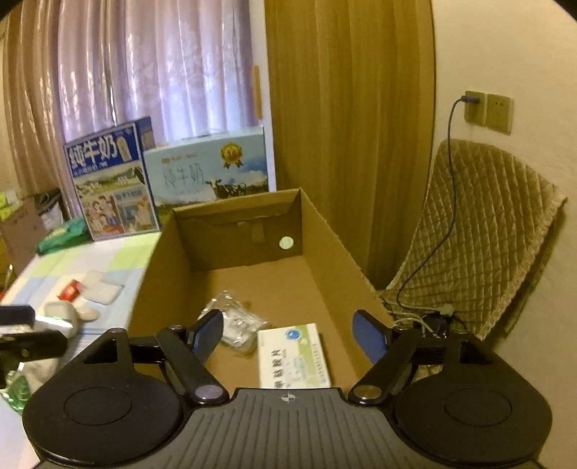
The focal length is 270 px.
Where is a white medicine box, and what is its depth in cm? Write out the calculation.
Location: (294, 355)
Edges: (257, 361), (324, 355)
Size in pixels = √((324 - 257)² + (361 - 355)²) = 67 px
Real size ≈ 7.4 cm
Depth = focal length · real size / size in pixels = 270 · 7.4 / 67 = 29.8 cm
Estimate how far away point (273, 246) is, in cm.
47.1
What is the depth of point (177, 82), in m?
1.185
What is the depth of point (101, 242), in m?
0.591
